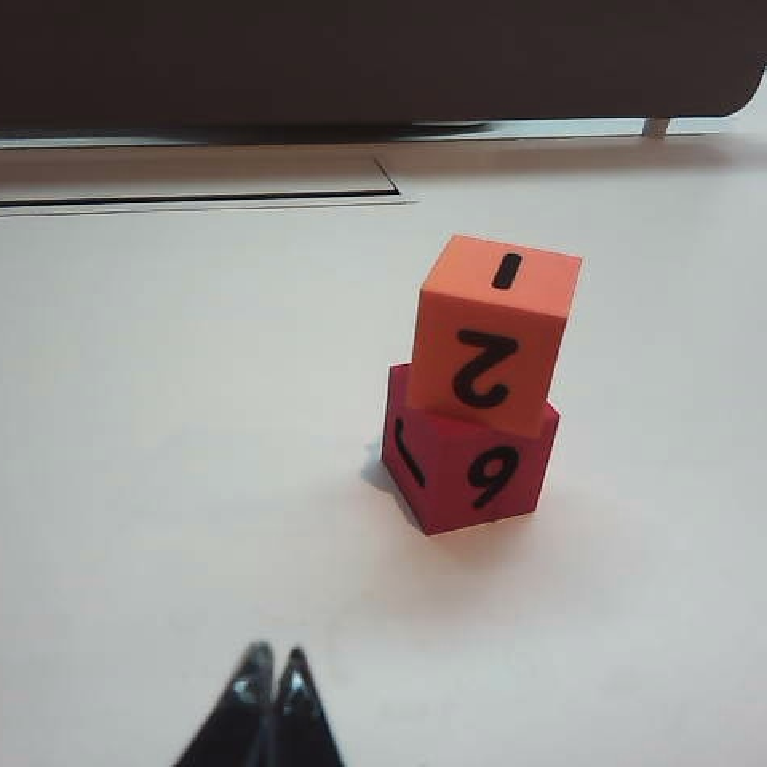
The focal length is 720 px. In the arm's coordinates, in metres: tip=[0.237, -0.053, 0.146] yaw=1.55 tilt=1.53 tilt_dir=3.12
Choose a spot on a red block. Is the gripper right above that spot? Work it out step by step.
Red block: pixel (472, 464)
Going straight down, the gripper lands: below the picture
Offset right in the picture ≈ 0.056 m
Offset up in the picture ≈ 0.160 m
Picture right, in the arm's axes = (cos(yaw), sin(yaw)) = (cos(1.55), sin(1.55)) = (0.021, 1.000)
Picture up, in the arm's axes = (-sin(yaw), cos(yaw)) = (-1.000, 0.021)
Move = offset right * picture right + offset up * picture up = 0.056 * (0.021, 1.000) + 0.160 * (-1.000, 0.021) = (-0.159, 0.059) m
Goal = tip + move = (0.237, -0.053) + (-0.159, 0.059) = (0.078, 0.006) m
Length of the move = sqrt((-0.159)^2 + 0.059^2) = 0.170 m
Lined up (within 0.02 m)? 0.170 >= 0.02, so no
